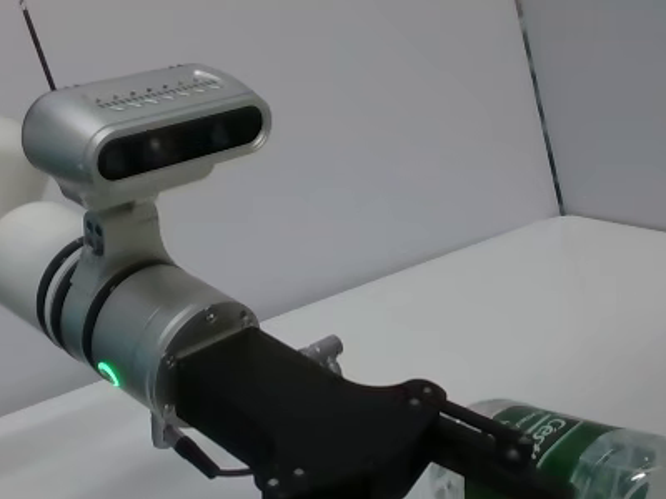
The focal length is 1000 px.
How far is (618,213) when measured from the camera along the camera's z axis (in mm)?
866

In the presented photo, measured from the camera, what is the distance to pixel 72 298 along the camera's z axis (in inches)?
16.68

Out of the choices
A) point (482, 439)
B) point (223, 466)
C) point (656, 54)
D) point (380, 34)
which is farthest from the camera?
point (380, 34)

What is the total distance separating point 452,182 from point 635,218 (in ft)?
0.541

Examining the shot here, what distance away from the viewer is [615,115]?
824mm

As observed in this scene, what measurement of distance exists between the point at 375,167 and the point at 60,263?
486 mm

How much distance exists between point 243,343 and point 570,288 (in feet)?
1.343

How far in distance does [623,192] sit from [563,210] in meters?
0.108

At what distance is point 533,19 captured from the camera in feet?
2.927

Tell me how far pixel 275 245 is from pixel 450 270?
0.505 ft

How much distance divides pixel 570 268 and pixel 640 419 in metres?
0.284

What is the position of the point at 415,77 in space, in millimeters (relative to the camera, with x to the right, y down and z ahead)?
(72, -150, 888)

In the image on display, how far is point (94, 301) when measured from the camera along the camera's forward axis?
415 mm

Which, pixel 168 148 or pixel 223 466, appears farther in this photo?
pixel 223 466

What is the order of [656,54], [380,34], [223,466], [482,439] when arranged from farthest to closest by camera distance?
1. [380,34]
2. [656,54]
3. [223,466]
4. [482,439]

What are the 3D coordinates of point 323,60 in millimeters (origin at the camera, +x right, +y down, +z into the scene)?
(-8, -159, 861)

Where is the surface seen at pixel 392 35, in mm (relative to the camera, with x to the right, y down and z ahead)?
(51, -183, 875)

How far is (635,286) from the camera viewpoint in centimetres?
71.4

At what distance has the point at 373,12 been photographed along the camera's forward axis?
0.867 metres

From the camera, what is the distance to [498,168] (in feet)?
3.047

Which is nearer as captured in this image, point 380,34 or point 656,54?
point 656,54

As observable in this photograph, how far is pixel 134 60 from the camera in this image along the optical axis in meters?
0.815

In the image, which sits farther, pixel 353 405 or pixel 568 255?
pixel 568 255
